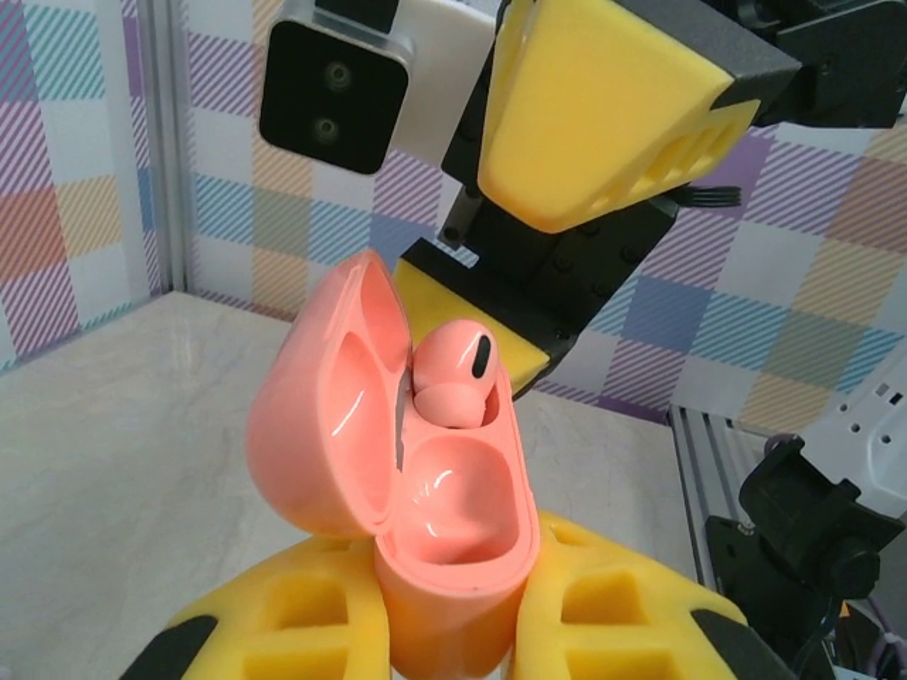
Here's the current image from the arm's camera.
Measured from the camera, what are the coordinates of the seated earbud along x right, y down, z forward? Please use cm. (0.2, 0.3, 9.2)
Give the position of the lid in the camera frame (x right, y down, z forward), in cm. (-1.3, 0.8, 5.9)
